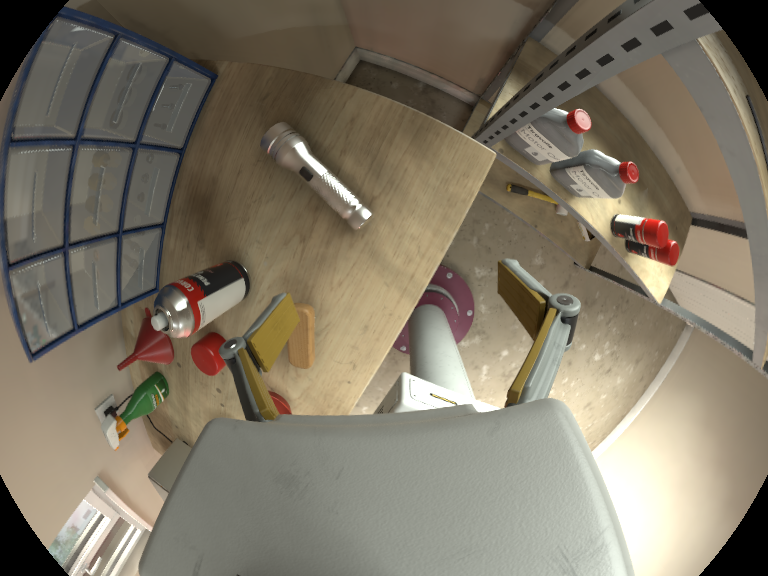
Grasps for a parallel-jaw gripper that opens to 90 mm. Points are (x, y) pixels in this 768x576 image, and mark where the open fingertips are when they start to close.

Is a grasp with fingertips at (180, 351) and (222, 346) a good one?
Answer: No

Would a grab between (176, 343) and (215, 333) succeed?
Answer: No

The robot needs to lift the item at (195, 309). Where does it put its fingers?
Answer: [[159, 283], [190, 341]]

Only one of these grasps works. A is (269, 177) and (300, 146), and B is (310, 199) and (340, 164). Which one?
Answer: B

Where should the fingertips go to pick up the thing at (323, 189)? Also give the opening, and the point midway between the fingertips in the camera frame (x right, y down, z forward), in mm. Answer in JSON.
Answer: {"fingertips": [[306, 193], [336, 162]], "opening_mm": 52, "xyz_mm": [-75, -132, 283]}

